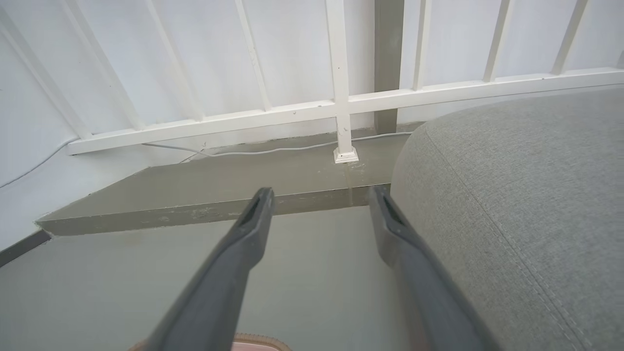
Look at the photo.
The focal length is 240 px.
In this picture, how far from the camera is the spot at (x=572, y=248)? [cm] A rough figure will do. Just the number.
16

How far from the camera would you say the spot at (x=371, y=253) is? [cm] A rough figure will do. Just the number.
55

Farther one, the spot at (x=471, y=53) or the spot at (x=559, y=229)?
spot at (x=471, y=53)

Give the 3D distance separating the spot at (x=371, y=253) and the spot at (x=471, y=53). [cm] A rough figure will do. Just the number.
62

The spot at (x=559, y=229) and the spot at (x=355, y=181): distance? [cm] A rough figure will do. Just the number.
48

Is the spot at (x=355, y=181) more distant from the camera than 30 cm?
Yes

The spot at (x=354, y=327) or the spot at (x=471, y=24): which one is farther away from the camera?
spot at (x=471, y=24)

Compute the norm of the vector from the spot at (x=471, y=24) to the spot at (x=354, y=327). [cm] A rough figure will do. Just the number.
78

